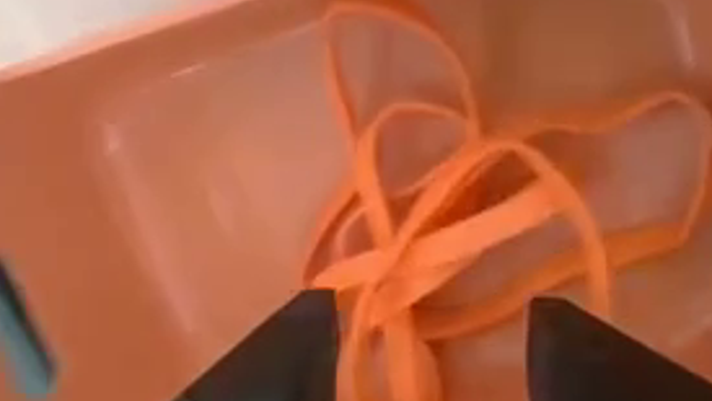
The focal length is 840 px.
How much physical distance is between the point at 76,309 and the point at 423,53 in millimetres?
96

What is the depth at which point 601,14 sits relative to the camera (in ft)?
0.477

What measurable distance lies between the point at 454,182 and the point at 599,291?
33mm

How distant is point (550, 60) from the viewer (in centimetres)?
15.1

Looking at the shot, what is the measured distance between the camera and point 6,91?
6.10 inches

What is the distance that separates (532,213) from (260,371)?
8.0 cm

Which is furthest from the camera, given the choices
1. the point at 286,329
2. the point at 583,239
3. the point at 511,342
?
the point at 511,342

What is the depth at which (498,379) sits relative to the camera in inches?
6.80

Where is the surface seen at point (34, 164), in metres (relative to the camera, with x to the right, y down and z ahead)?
(-0.068, -0.008, 0.179)

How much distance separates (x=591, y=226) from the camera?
147mm

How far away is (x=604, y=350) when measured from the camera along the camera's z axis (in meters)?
0.087

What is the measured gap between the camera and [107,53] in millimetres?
151

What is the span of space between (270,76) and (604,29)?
6.8 cm

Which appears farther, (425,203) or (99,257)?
(99,257)

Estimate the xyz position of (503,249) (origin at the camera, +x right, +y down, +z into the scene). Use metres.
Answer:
(0.029, 0.009, 0.163)

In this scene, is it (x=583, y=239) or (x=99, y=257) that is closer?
(x=583, y=239)

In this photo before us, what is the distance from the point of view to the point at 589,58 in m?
0.149

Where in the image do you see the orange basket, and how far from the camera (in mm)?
(179, 203), 197 mm
